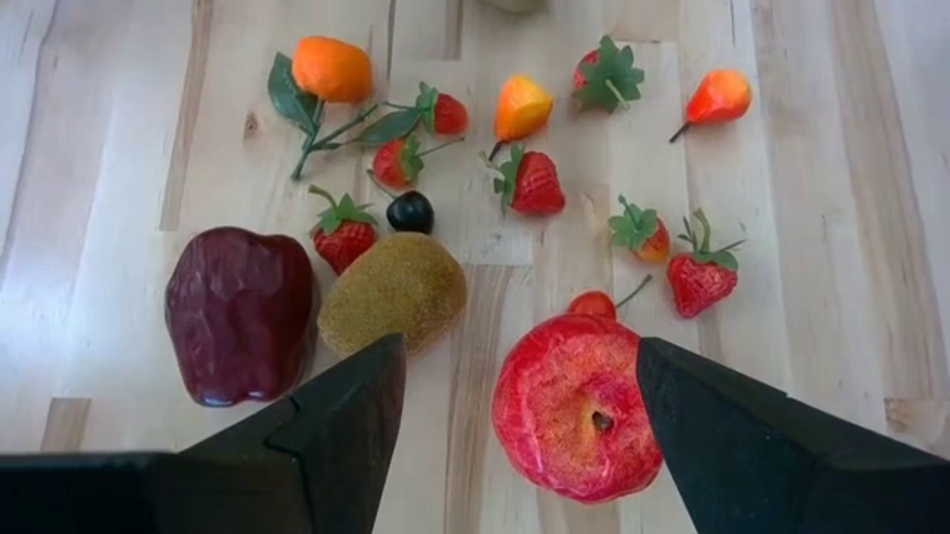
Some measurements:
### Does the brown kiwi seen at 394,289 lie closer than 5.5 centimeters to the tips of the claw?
no

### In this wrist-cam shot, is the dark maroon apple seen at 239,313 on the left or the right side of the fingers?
Pretty sure it's left.

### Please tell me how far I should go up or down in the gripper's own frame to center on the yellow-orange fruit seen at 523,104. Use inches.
Move 2.0 inches up.

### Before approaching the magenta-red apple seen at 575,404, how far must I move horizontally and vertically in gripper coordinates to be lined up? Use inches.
It's 1.0 inches to the right and 2.2 inches down.

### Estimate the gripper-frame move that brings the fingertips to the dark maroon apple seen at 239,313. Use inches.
In the end effector's own frame, reaching the dark maroon apple seen at 239,313 takes a move of 4.5 inches to the left, 1.3 inches down and 3.6 inches forward.

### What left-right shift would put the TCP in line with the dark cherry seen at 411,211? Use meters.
That's 0.046 meters to the left.

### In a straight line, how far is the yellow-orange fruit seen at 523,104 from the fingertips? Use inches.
I estimate 7.2 inches.

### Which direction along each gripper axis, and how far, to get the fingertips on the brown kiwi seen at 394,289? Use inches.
The fingertips will meet the brown kiwi seen at 394,289 after a gripper-frame move of 1.9 inches to the left, 1.0 inches down and 3.9 inches forward.

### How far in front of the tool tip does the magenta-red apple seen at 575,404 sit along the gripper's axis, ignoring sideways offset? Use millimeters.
Around 60 millimeters to go.

